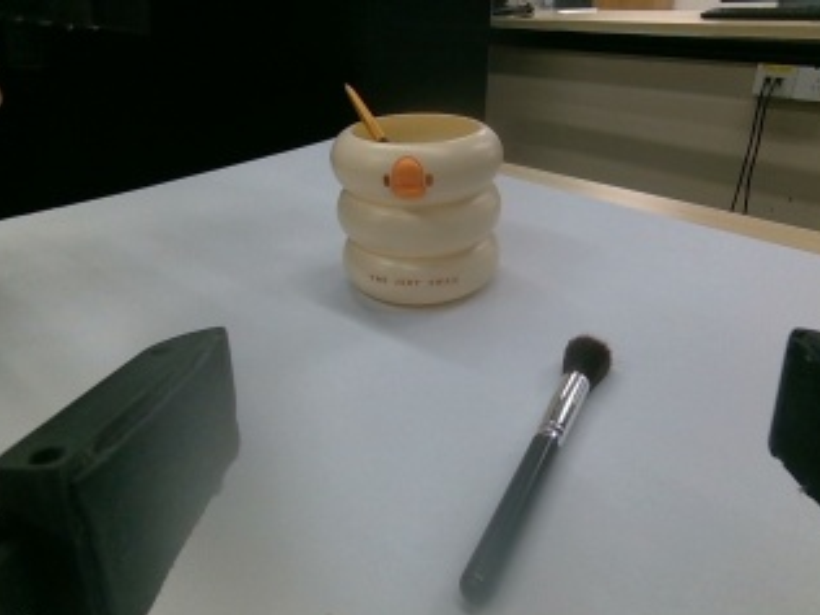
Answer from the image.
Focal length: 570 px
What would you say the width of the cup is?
About 9.6cm
